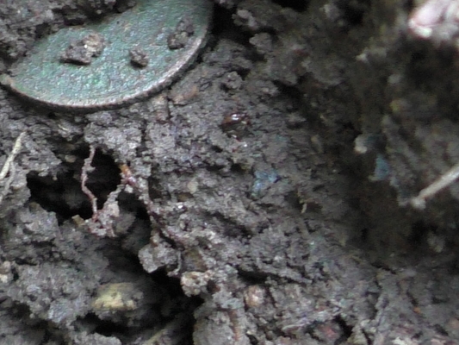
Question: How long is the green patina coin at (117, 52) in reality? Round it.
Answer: The longest visible dimension of the green patina coin at (117, 52) is 2 centimeters.

